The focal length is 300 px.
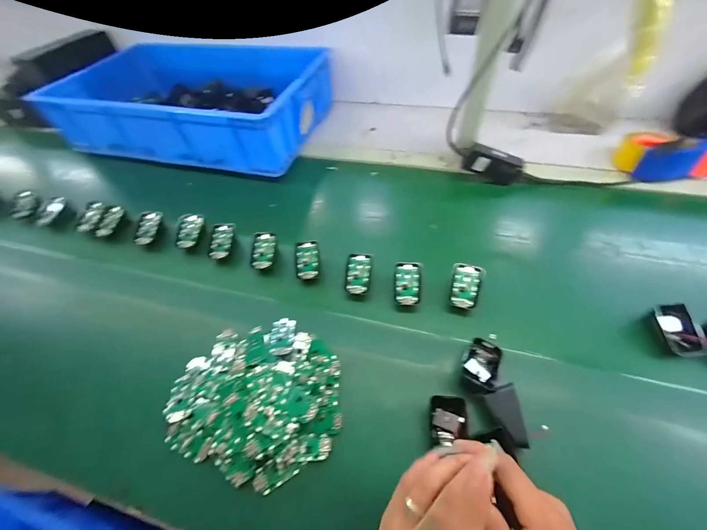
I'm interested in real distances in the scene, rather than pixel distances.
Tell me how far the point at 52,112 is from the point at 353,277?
853 millimetres

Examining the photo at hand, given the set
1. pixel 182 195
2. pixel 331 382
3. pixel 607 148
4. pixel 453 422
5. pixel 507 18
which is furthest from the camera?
pixel 607 148

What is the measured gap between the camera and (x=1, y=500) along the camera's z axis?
0.559 meters

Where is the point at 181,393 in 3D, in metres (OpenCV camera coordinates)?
(-0.239, 0.179, 0.413)

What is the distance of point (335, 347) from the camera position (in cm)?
43.4

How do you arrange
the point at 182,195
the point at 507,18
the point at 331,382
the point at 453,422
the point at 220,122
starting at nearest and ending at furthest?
the point at 453,422, the point at 331,382, the point at 507,18, the point at 220,122, the point at 182,195

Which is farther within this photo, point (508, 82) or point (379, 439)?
point (508, 82)

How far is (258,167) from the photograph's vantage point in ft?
2.234

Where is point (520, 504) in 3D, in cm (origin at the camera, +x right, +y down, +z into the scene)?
(12.2, 17.6, 21.9)

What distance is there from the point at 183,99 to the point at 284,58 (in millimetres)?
305

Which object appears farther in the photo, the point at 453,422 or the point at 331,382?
the point at 331,382

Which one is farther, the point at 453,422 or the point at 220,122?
the point at 220,122

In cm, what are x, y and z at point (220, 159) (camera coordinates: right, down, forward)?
(-31.0, -24.5, 69.5)

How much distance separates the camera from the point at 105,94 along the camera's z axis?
0.874m

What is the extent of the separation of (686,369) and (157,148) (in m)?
1.073

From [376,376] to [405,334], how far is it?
0.072m

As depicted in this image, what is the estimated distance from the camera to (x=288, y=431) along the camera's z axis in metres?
0.360

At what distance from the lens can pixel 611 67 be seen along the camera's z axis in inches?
25.04

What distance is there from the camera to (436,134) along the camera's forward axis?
70.3cm

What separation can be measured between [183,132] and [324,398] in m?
0.636

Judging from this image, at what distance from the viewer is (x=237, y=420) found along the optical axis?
0.372 meters

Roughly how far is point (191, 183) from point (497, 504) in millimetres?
772

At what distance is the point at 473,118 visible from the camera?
58.6 cm
